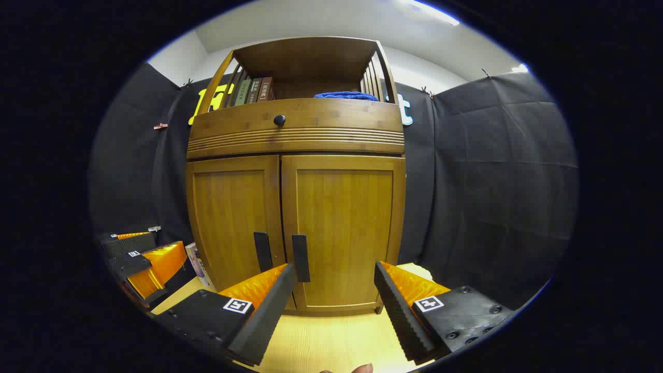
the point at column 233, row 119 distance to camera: 32.3cm.
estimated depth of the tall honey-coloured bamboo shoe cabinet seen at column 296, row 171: 33.4cm.
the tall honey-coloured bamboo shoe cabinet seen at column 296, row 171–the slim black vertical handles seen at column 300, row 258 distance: 21.6cm.
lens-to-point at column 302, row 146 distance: 33.6cm.
